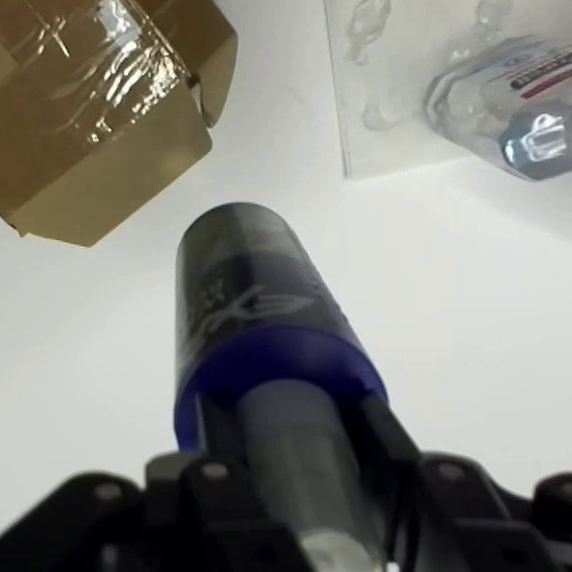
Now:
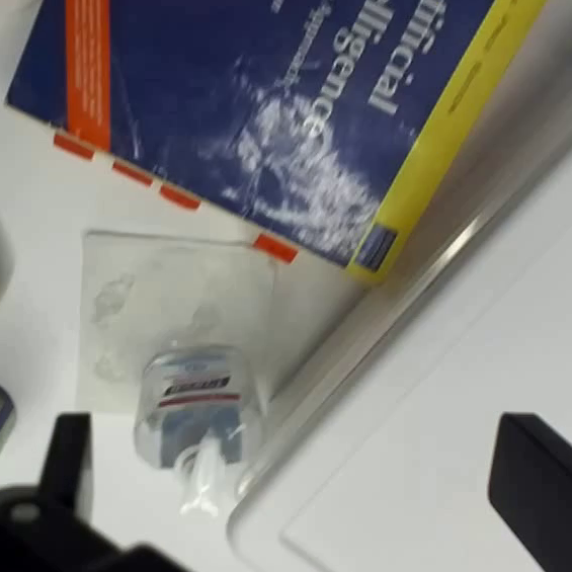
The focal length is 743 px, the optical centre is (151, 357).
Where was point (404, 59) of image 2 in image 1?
out of view
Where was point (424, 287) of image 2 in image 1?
out of view
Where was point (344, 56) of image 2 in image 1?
out of view
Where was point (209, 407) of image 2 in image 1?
out of view
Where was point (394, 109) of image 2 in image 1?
out of view
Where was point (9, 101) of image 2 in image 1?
out of view
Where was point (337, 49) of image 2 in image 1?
out of view
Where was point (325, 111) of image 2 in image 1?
out of view
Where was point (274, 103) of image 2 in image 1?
out of view
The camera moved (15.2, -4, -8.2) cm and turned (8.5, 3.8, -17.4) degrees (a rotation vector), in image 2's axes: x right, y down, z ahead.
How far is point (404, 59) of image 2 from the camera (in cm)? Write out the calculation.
Same point in image 1: out of view, so can't triangulate
Depth ≈ 39.4 cm
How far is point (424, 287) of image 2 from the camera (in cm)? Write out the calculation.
Same point in image 1: out of view, so can't triangulate
Depth ≈ 37.4 cm
